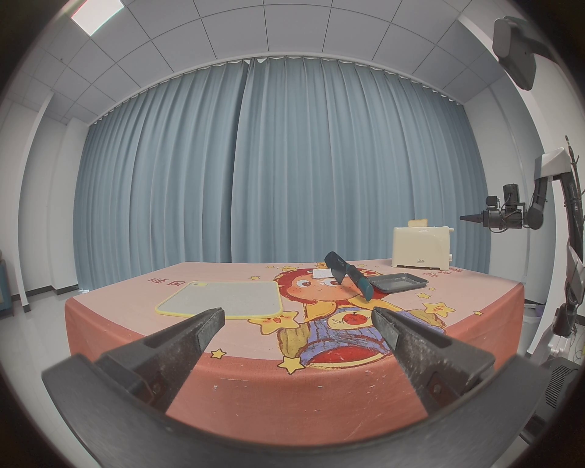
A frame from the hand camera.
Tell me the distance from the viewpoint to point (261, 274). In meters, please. 0.519 meters
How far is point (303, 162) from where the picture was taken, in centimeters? 119.7 centimeters
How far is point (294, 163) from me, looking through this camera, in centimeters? 119.7 centimeters
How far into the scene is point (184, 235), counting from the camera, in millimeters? 1195 millimeters
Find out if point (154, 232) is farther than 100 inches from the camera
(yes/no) no
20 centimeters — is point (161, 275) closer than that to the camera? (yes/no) no
